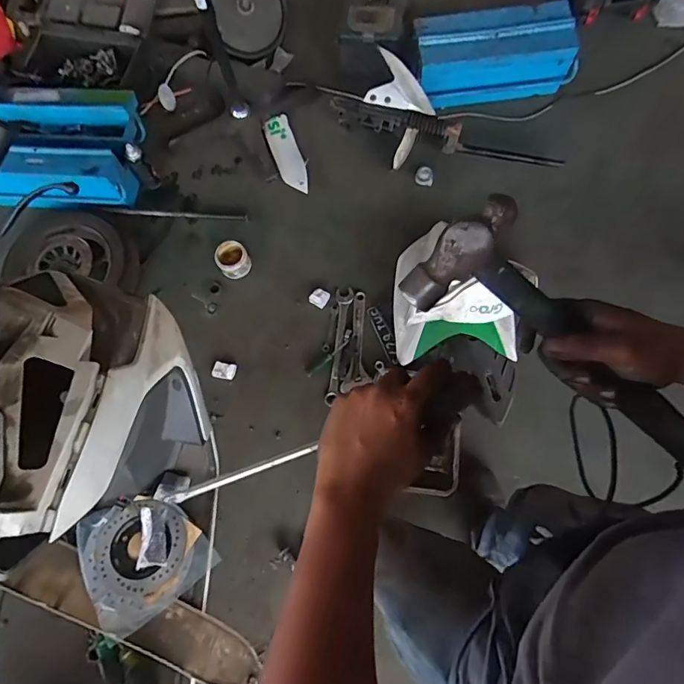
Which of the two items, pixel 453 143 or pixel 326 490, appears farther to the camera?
pixel 453 143

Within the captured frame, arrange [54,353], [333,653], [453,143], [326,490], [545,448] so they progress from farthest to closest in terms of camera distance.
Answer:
[453,143] → [545,448] → [54,353] → [326,490] → [333,653]

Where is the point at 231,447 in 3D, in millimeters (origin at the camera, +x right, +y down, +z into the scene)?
(-335, 322, 1398)

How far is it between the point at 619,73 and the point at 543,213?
57.2cm

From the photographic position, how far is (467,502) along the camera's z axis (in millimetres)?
1299

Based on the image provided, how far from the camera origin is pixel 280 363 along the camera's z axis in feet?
4.903

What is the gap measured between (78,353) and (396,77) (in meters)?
1.288

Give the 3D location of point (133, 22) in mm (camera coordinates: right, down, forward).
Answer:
(-788, -1212, 1739)

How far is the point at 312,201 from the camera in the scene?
1.644 meters

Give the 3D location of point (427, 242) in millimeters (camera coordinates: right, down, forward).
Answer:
(278, -326, 1508)

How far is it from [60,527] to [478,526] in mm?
1069

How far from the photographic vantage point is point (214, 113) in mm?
1819

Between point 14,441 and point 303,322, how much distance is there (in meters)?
1.026

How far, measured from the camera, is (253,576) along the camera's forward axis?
1279mm

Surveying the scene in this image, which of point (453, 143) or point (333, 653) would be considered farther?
point (453, 143)

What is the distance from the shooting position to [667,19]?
69.71 inches

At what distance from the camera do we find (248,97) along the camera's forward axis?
1686mm

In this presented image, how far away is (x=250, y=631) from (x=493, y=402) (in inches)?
36.29

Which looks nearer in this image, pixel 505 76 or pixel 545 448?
pixel 545 448

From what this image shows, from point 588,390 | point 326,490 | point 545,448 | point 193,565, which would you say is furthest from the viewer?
point 545,448

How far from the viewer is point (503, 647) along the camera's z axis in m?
0.502

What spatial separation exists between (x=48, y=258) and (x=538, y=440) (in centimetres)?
165.9

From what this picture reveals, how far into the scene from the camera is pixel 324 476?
1.155 feet
